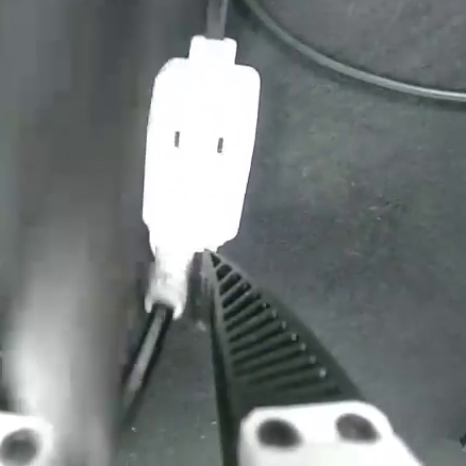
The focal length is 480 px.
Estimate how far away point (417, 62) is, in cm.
13.7
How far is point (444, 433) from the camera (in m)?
0.21
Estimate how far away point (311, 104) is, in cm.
14.4
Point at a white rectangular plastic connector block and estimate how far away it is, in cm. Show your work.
Pixel: (206, 96)
Endpoints: (189, 252), (211, 39)
Apparent size = sqrt((211 - 189)**2 + (252 - 39)**2) = 214 px
Actual size ~ 5.8 cm
Depth = focal length * actual size / apparent size = 480 * 5.8 / 214 = 13.0 cm
